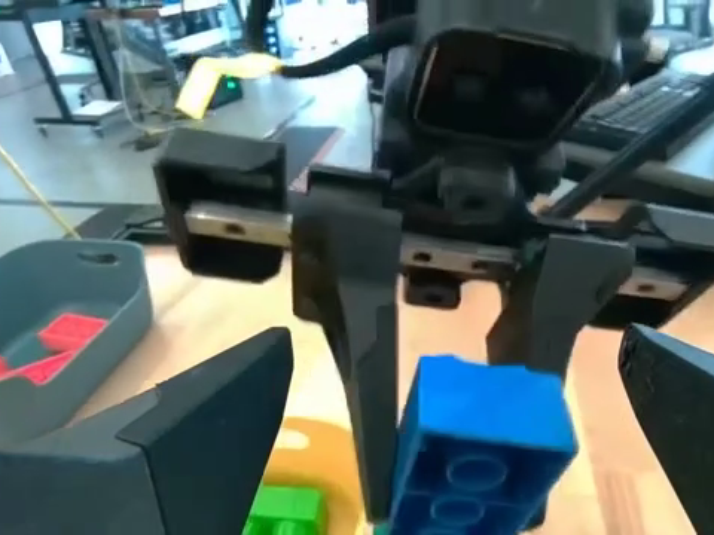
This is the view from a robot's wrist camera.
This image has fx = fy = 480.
Q1. lateral offset of the block at x=484, y=437 from the gripper fingers?
A1. 0.4 cm right.

